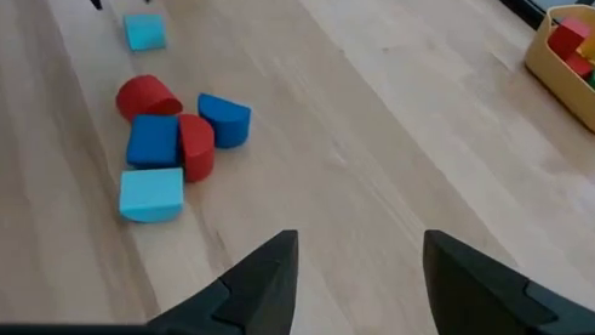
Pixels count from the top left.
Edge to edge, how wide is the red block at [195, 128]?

I'd put it at 2.0 cm.

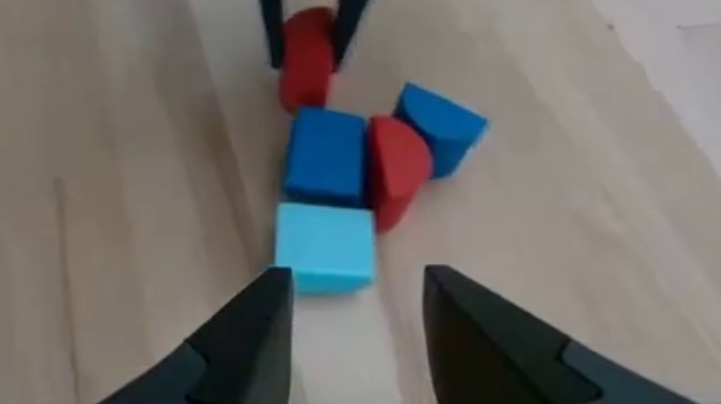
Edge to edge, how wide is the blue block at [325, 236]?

I'd put it at 3.6 cm.

